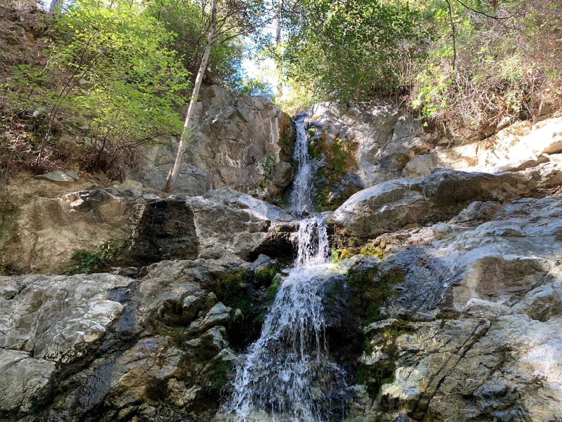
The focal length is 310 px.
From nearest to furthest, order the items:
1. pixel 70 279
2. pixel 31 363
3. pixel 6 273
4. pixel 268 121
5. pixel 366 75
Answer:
pixel 31 363 → pixel 70 279 → pixel 6 273 → pixel 366 75 → pixel 268 121

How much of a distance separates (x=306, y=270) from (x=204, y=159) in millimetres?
7281

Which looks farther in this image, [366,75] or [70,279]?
[366,75]

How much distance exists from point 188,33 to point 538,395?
15.4 metres

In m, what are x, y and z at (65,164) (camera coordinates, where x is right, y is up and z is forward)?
(-5.50, 1.19, 7.82)

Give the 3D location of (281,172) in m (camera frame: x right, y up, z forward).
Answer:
(0.01, 1.42, 11.41)

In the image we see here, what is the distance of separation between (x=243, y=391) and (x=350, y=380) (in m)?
1.48

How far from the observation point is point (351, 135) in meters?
11.9

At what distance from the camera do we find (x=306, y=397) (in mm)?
4121

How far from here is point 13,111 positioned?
7332 millimetres

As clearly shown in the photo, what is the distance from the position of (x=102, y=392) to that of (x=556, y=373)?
485cm

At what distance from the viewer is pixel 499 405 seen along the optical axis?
2.84 meters

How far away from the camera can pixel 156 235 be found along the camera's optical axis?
6.92 meters

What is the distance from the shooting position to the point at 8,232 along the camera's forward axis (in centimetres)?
636

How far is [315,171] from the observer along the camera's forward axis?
1142 centimetres

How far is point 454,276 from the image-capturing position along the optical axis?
4.30 meters

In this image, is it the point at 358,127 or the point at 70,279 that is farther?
the point at 358,127

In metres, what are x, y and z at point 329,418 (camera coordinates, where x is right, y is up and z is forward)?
(0.61, -2.61, 3.87)

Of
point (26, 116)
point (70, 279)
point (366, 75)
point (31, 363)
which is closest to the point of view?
point (31, 363)

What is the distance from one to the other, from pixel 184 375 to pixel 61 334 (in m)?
1.83

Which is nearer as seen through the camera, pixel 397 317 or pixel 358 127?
pixel 397 317

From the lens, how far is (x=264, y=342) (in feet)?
16.2

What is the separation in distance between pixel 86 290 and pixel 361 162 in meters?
9.26
